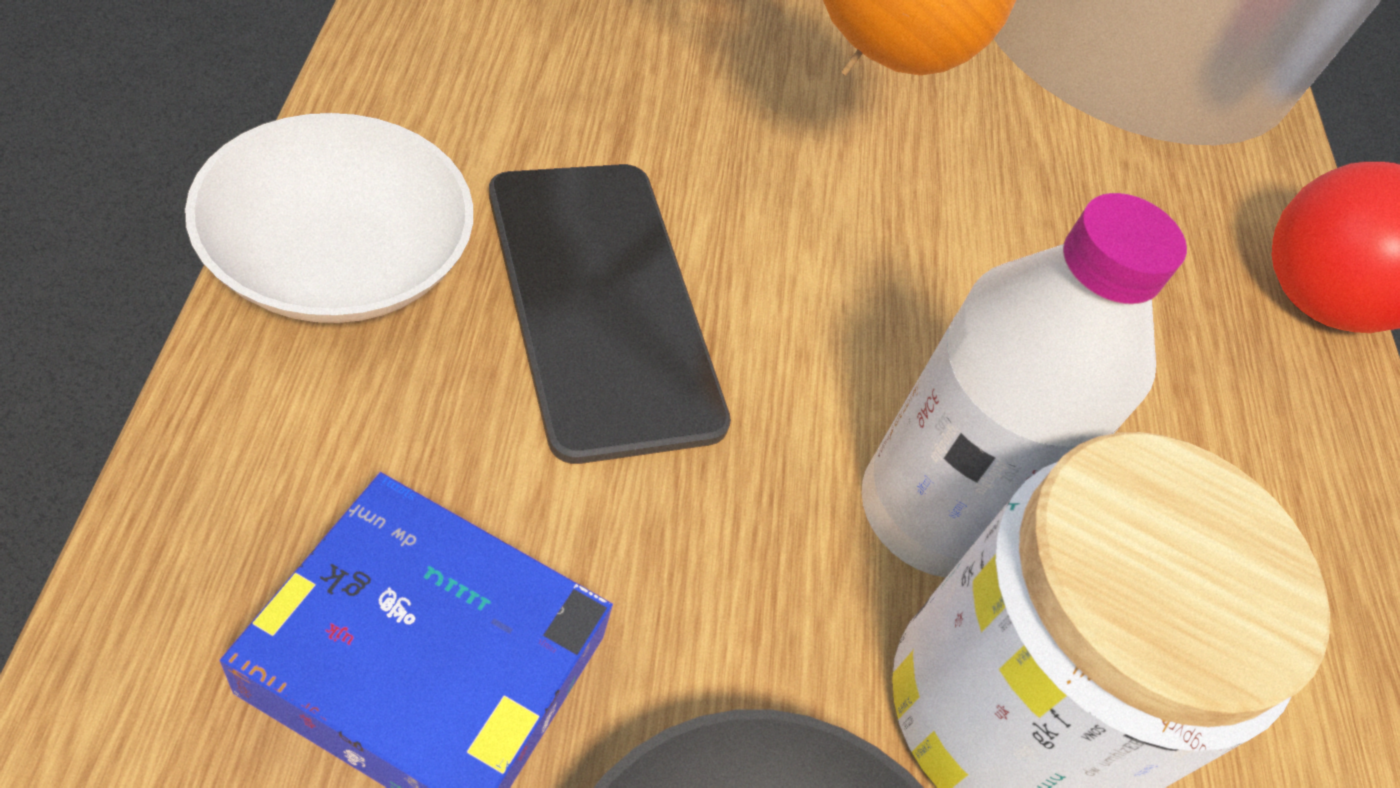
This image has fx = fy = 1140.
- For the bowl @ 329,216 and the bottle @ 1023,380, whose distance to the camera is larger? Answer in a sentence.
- The bowl is deeper.
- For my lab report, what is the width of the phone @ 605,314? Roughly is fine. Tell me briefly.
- Close to 7 centimetres.
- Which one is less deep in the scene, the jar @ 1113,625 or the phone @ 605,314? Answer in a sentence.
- Pretty sure it's the jar.
